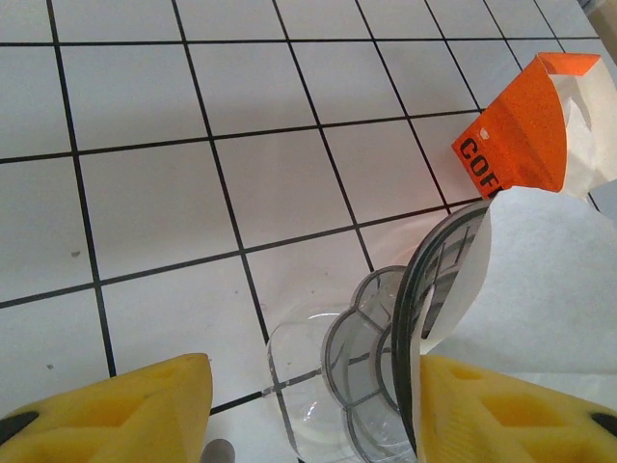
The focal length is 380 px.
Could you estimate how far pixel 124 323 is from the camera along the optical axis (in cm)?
24.9

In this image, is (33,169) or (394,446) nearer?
(394,446)

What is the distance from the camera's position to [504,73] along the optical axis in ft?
1.506

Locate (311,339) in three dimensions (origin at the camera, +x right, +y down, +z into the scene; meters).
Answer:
(0.004, 0.078, 0.281)

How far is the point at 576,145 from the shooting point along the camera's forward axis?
29.3 cm

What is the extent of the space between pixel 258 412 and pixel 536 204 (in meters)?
0.213

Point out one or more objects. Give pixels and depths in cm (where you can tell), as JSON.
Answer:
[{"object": "orange coffee packet", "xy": [516, 130], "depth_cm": 31.1}, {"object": "filter", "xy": [549, 280], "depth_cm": 12.9}, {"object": "dripper", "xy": [386, 376]}]

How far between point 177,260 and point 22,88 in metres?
0.175

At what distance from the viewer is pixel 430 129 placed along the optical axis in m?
0.390

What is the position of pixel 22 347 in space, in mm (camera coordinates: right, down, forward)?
(-171, 69, 228)

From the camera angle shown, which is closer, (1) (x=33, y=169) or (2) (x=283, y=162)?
(1) (x=33, y=169)

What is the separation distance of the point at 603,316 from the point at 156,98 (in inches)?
12.64

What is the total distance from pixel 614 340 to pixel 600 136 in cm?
23.2

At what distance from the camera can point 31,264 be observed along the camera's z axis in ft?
0.801

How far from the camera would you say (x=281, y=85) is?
1.157 feet

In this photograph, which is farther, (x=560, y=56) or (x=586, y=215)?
(x=560, y=56)

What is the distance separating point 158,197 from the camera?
28.4 cm

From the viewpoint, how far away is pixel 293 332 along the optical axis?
0.914ft
